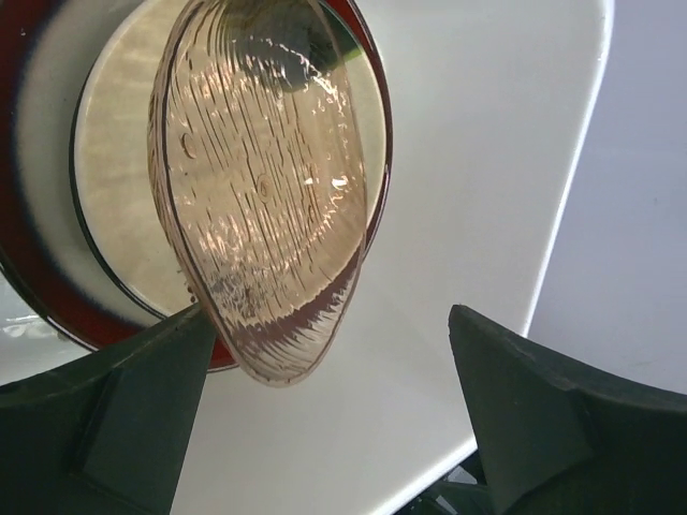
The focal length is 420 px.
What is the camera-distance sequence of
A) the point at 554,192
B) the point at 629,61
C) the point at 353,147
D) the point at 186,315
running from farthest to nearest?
the point at 629,61 → the point at 554,192 → the point at 353,147 → the point at 186,315

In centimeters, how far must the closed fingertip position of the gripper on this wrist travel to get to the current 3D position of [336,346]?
19.2

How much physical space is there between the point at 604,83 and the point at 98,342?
2.277ft

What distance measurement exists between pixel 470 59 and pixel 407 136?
0.229 feet

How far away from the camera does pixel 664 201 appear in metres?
0.568

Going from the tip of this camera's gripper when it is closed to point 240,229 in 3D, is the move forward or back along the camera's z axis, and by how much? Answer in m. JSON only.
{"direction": "forward", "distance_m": 0.035}

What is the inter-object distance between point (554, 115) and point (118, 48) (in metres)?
0.230

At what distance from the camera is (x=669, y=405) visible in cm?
6.1

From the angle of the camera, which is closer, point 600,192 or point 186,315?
point 186,315

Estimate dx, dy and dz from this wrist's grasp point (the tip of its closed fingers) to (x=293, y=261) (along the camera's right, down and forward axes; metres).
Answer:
(-0.020, -0.018, 0.065)

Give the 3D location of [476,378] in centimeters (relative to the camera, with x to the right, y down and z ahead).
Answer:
(4.1, 3.4, 12.1)

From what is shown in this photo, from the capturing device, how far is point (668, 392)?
7.4cm

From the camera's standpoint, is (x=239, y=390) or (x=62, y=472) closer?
(x=62, y=472)

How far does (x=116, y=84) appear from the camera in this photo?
136mm

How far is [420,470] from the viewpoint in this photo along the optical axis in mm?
226

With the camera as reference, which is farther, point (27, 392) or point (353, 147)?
point (353, 147)

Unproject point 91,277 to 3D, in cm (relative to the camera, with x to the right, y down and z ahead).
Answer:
(-9.7, 0.6, 16.7)

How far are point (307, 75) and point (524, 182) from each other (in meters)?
0.154

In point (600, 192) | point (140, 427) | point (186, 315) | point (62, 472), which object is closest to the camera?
point (62, 472)

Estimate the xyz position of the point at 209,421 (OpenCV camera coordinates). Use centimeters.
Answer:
(-6.8, 8.6, 22.6)

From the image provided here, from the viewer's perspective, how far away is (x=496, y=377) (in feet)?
0.349

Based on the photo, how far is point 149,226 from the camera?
0.162 m

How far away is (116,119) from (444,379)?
0.834 feet

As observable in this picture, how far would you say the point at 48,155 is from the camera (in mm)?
145

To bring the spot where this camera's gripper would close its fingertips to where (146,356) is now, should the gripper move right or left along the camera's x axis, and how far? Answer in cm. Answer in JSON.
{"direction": "left", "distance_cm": 4.2}

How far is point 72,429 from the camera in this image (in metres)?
0.069

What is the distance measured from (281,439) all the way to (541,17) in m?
0.267
